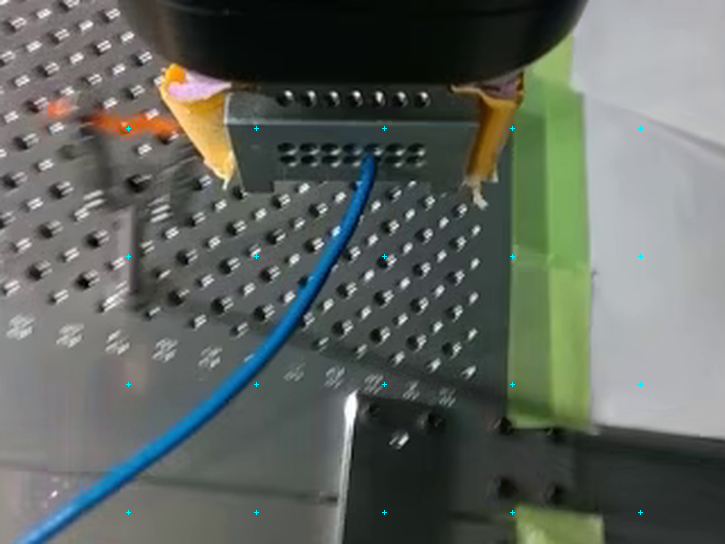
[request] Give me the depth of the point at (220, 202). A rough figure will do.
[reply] Approx. 34 cm.
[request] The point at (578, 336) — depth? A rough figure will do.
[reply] Approx. 38 cm.
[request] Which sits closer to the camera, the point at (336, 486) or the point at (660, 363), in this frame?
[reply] The point at (336, 486).
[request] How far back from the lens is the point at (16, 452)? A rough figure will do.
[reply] Approx. 28 cm.
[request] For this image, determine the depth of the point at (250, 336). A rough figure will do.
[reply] Approx. 32 cm.
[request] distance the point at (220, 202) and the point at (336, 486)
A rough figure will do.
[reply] Approx. 15 cm.
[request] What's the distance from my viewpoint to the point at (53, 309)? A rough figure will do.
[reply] Approx. 30 cm.
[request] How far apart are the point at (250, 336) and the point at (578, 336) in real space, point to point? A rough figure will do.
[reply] Approx. 18 cm.
